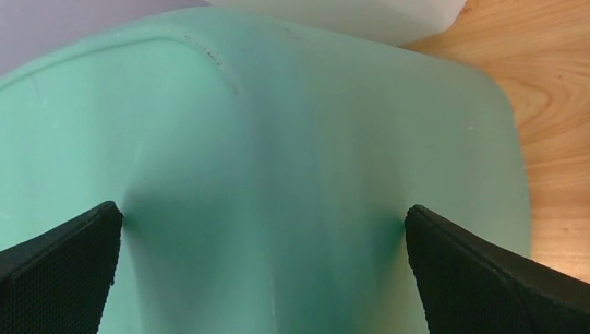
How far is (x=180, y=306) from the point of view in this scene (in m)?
0.129

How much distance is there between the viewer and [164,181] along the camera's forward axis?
13.2 centimetres

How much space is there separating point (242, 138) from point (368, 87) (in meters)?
0.053

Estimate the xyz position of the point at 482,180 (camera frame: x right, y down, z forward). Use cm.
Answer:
(9.1, 0.6, 23.5)

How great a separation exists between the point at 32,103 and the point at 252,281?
11.6 centimetres

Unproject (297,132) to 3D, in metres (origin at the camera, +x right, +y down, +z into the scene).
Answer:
(0.000, -0.009, 0.122)

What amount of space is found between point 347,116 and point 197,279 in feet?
0.203

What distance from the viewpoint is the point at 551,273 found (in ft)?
0.314

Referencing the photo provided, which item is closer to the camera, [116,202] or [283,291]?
[283,291]

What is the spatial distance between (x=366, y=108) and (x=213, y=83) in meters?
0.051

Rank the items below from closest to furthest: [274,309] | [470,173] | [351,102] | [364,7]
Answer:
[274,309], [351,102], [470,173], [364,7]

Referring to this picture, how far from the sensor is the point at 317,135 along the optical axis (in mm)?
125

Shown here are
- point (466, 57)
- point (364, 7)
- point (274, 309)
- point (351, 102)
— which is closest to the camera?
point (274, 309)

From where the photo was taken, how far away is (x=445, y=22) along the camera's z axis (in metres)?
0.329

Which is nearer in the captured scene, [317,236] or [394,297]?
[317,236]

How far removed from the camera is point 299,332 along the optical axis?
4.56 inches

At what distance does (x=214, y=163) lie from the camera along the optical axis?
0.121 metres

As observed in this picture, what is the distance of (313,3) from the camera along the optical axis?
0.854 feet

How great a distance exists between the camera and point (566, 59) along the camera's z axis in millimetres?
302

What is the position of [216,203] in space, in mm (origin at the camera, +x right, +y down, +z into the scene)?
(-20, 9, 121)

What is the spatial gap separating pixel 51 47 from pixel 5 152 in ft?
0.653

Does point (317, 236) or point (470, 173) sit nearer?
point (317, 236)
